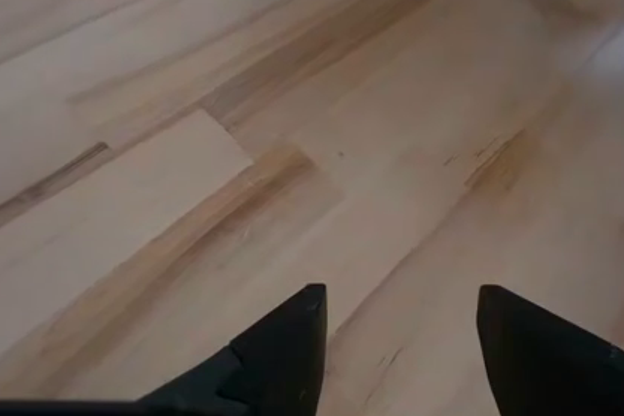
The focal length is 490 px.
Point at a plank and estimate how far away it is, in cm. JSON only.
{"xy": [6, 285], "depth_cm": 20.1}
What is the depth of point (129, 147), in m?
0.238
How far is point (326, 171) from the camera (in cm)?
27.0
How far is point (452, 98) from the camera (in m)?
0.320
